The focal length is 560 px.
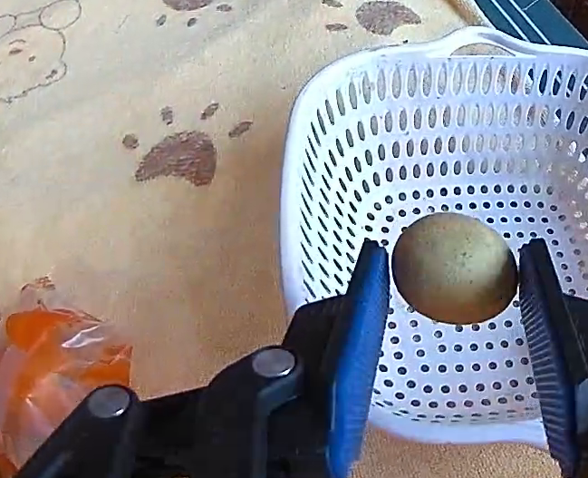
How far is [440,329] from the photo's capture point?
0.227 m

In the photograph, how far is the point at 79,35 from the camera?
0.369m

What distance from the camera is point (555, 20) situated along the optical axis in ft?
1.167

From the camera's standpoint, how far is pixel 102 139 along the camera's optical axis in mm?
307

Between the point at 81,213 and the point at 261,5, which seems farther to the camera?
the point at 261,5

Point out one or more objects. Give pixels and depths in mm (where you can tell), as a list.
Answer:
- yellow bear-print towel (97, 97): 329 mm
- clear bag (47, 369)
- round yellow-green fruit (455, 276): 111 mm

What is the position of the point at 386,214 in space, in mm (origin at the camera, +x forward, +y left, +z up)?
(261, -44, 12)

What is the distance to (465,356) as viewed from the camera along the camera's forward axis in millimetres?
218

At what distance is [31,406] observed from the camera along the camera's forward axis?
0.602 ft

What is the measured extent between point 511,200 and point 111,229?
0.199 metres

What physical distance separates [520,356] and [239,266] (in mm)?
128

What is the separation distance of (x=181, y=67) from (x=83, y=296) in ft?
0.517

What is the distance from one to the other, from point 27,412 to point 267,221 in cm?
14.3

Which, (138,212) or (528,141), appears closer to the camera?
(528,141)

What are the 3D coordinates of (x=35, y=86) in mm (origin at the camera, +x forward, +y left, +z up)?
(343, 181, 89)

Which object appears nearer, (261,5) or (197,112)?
(197,112)

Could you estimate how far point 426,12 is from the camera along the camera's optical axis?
0.350m

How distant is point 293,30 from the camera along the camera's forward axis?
1.117 ft
